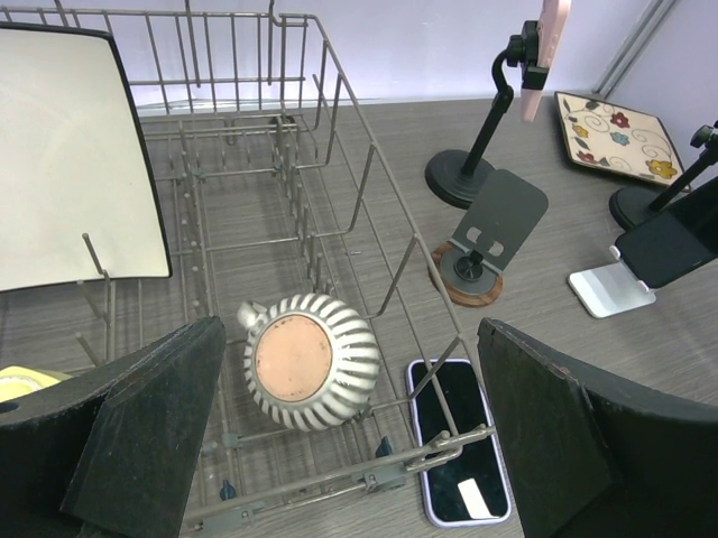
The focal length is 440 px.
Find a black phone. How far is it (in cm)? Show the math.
Location: (669, 246)
Edge pixels: (664, 210), (697, 267)
Apparent span = √((697 - 664)² + (267 - 210)²) = 66 px
Actual span ≈ 7.1 cm
Depth = focal length × actual span / apparent span = 440 × 7.1 / 66 = 47.3 cm
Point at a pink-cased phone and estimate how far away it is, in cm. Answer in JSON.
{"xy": [550, 27], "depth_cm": 41.7}
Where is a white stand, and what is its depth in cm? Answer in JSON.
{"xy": [609, 290], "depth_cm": 55.9}
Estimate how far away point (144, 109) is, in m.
0.60
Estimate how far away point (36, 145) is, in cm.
29.9
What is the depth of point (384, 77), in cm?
73.5
